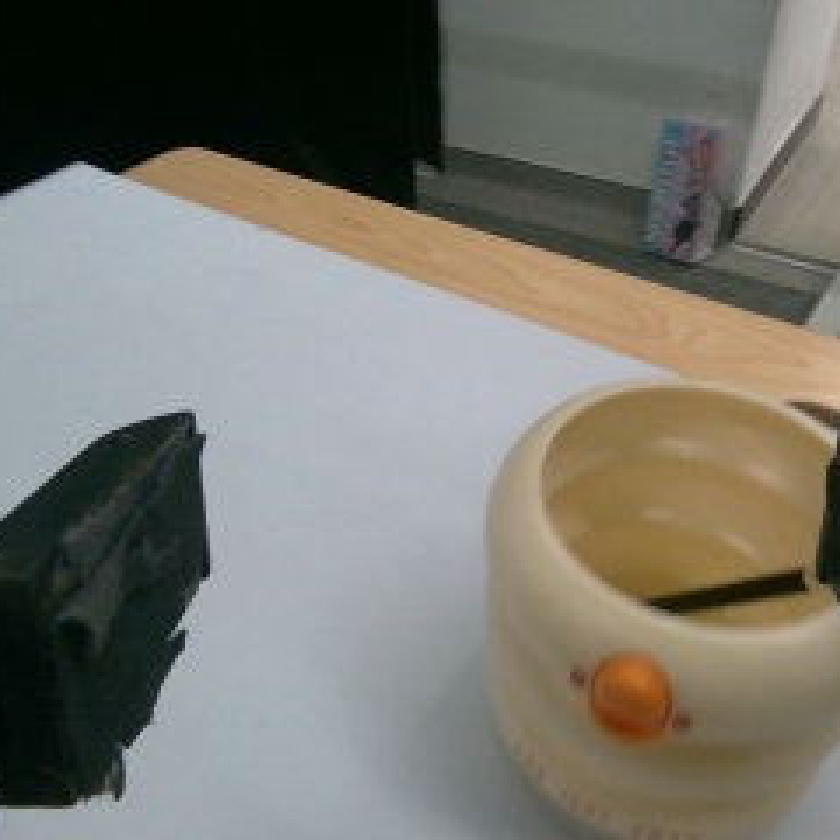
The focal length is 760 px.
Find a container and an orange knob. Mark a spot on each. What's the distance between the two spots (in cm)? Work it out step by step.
Container: pixel (677, 698), depth ~ 15.4 cm
Orange knob: pixel (631, 694), depth ~ 15.5 cm
Offset in the image plane ~ 0.9 cm
Depth offset = 15.5 - 15.4 = 0.1 cm
Total distance = sqrt(offset in the image plane**2 + depth offset**2) = sqrt(0.9**2 + 0.1**2) = 0.9 cm
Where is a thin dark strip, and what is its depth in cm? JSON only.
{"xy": [726, 589], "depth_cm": 24.0}
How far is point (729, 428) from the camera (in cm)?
21.4
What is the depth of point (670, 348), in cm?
41.5
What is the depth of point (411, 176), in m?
1.457
